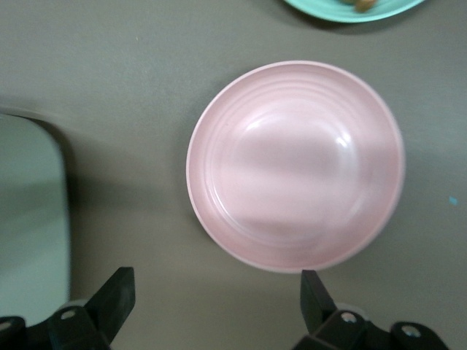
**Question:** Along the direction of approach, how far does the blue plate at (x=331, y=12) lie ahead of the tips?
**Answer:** The blue plate at (x=331, y=12) is 9.4 cm ahead.

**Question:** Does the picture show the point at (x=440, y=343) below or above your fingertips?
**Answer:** The point at (x=440, y=343) appears below the fingertips in the picture.

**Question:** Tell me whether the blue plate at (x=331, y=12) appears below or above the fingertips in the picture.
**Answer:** In the picture, the blue plate at (x=331, y=12) is above the fingertips.

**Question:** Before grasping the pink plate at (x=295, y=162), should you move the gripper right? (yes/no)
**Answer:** yes

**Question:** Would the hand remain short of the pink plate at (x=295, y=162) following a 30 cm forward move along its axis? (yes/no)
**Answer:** no

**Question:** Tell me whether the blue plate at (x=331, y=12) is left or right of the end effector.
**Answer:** The blue plate at (x=331, y=12)? right.

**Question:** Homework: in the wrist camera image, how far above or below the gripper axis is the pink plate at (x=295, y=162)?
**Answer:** Nudge it 6.7 cm up.

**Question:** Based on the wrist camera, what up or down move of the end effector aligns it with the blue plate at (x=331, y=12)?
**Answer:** It's 19.7 cm up.

